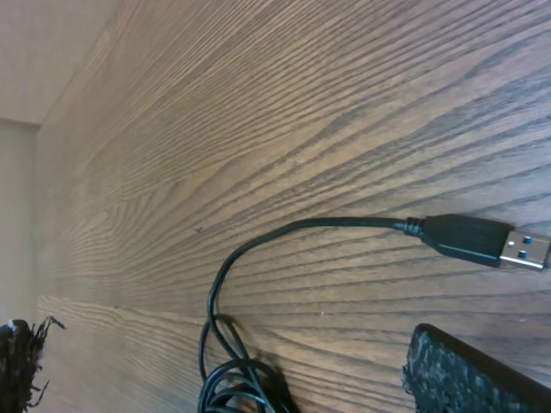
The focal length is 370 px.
<question>Give me the width of the small connector at x=482, y=241, please. Use cm. Number only.</question>
<answer>1.6</answer>
<question>How far from the camera would you say the small connector at x=482, y=241 is, in cm? Number only.</question>
<answer>13.9</answer>
